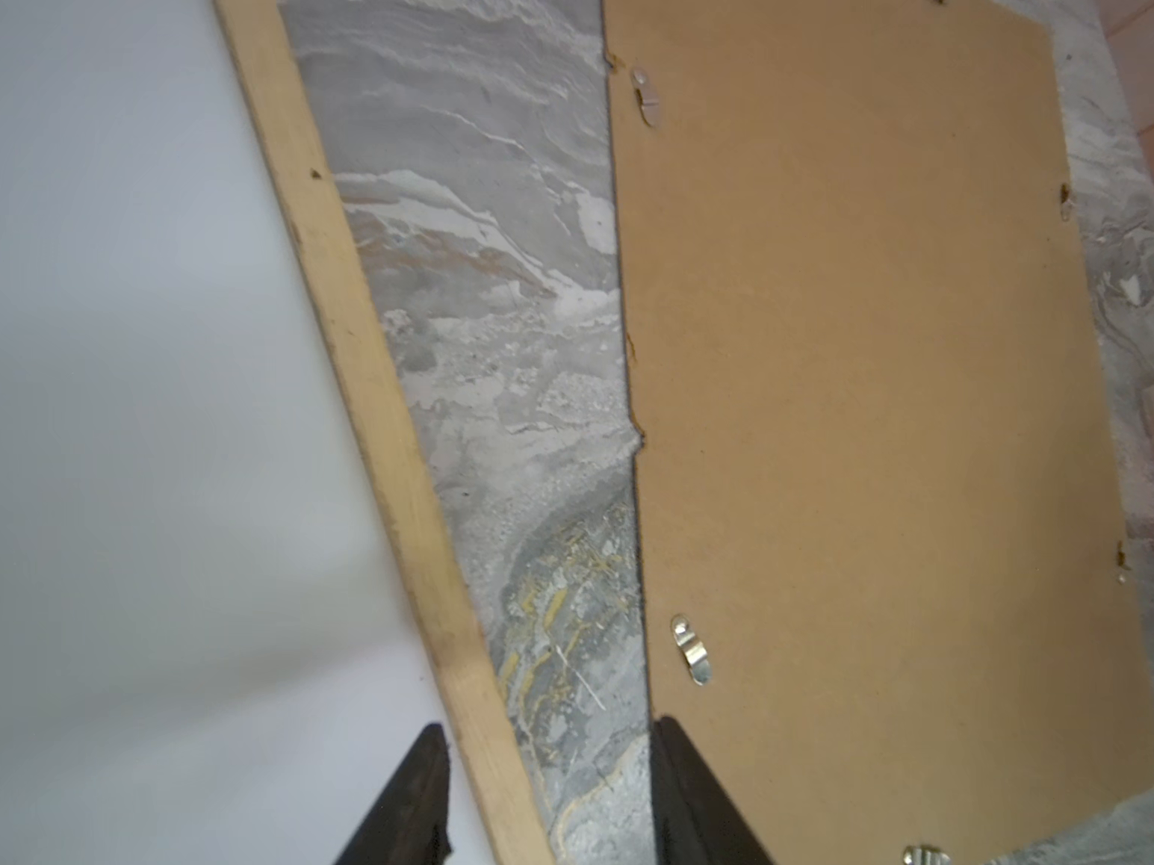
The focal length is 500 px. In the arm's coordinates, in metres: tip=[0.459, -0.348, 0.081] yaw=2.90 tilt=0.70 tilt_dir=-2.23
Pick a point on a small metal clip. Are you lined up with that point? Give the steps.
Small metal clip: pixel (685, 636)
Spot straight below the gripper: (487, 691)
Gap right in the picture ≈ 0.074 m
Gap up in the picture ≈ 0.007 m
Picture right, in the arm's axes = (cos(yaw), sin(yaw)) = (cos(2.90), sin(2.90)) = (-0.971, 0.239)
Picture up, in the arm's axes = (-sin(yaw), cos(yaw)) = (-0.239, -0.971)
Move = gap right × picture right + gap up × picture up = 0.074 × (-0.971, 0.239) + 0.007 × (-0.239, -0.971) = (-0.074, 0.011) m
Target = tip + move = (0.459, -0.348) + (-0.074, 0.011) = (0.385, -0.337) m
Length of the move = √((-0.074)² + 0.011²) = 0.075 m
Lined up (within 0.02 m)? 0.075 ≥ 0.02, so no
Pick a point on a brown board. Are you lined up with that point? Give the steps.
Brown board: pixel (884, 527)
Spot straight below the gripper: (487, 691)
Gap right in the picture ≈ 0.177 m
Gap up in the picture ≈ 0.043 m
Picture right, in the arm's axes = (cos(yaw), sin(yaw)) = (cos(2.90), sin(2.90)) = (-0.971, 0.239)
Picture up, in the arm's axes = (-sin(yaw), cos(yaw)) = (-0.239, -0.971)
Move = gap right × picture right + gap up × picture up = 0.177 × (-0.971, 0.239) + 0.043 × (-0.239, -0.971) = (-0.182, 0.001) m
Target = tip + move = (0.459, -0.348) + (-0.182, 0.001) = (0.277, -0.347) m
Length of the move = √((-0.182)² + 0.001²) = 0.182 m
Lined up (within 0.02 m)? 0.182 ≥ 0.02, so no
